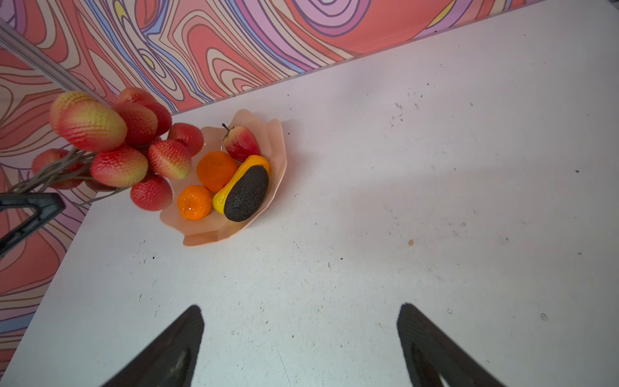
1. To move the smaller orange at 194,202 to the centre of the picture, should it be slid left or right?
right
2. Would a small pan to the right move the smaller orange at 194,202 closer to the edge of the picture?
yes
